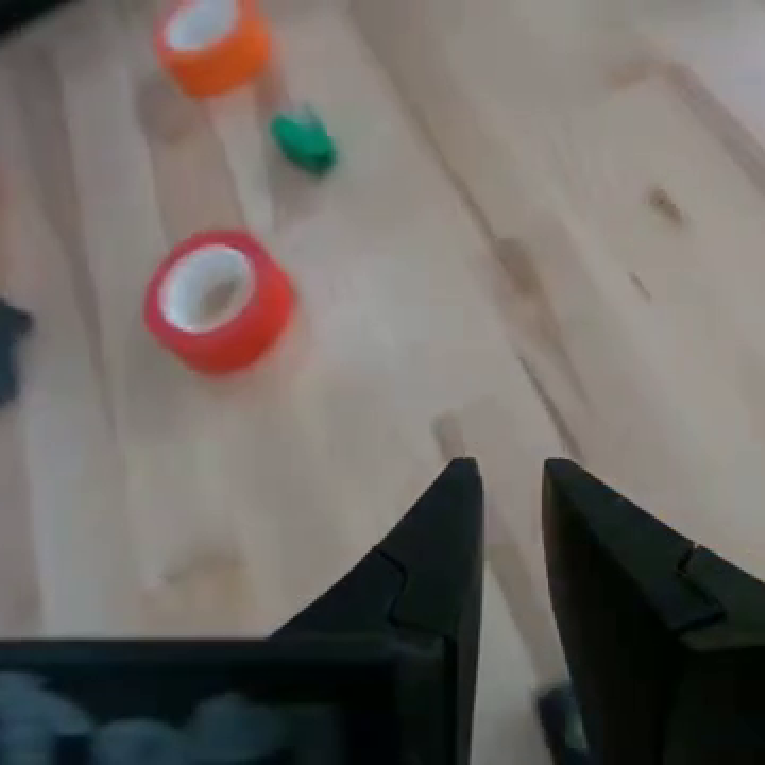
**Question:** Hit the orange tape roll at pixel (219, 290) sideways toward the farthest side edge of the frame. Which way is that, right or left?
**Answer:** right

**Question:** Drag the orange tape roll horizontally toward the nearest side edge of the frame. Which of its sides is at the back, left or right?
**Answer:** right

